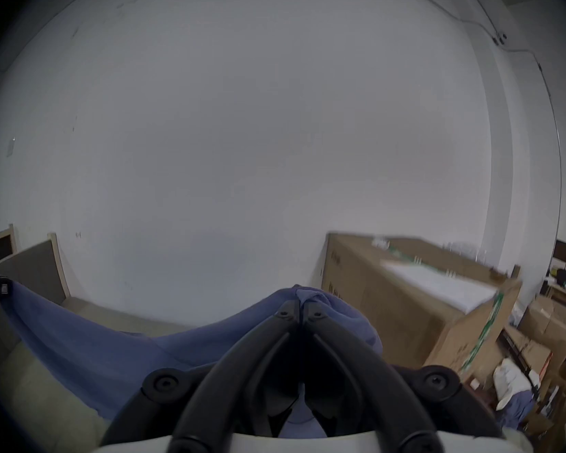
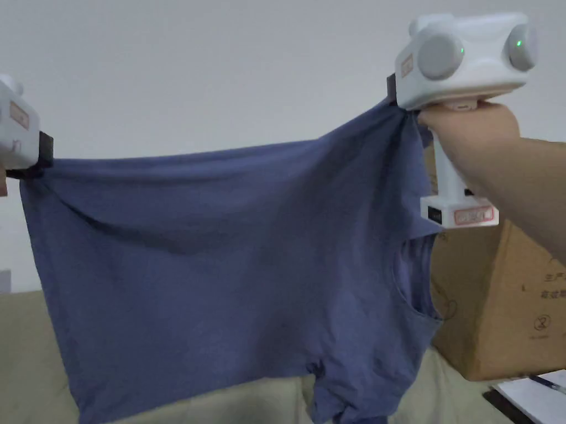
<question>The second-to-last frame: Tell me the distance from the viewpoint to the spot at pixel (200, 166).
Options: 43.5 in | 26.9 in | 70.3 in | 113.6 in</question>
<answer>26.9 in</answer>
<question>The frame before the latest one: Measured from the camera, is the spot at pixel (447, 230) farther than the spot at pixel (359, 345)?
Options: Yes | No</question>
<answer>Yes</answer>
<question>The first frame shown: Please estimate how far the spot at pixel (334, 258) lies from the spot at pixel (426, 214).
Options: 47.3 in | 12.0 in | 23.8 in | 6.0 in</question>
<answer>23.8 in</answer>
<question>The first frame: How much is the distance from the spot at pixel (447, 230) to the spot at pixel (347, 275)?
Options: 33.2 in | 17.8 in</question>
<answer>33.2 in</answer>
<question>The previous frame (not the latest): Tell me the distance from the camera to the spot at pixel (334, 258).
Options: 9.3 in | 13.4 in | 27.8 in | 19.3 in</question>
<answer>27.8 in</answer>
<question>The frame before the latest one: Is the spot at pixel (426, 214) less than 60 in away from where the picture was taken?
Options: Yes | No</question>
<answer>Yes</answer>
